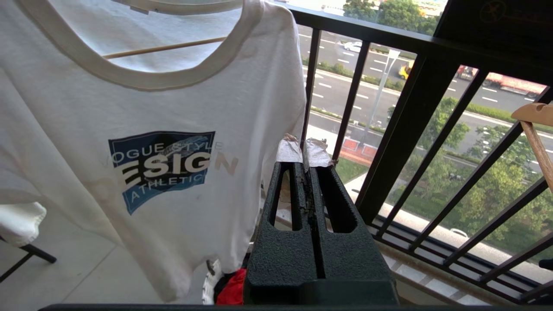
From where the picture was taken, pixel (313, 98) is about 0.772 m away.
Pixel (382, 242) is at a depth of 0.814 m.
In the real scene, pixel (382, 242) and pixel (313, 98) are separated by 0.464 m, point to point.
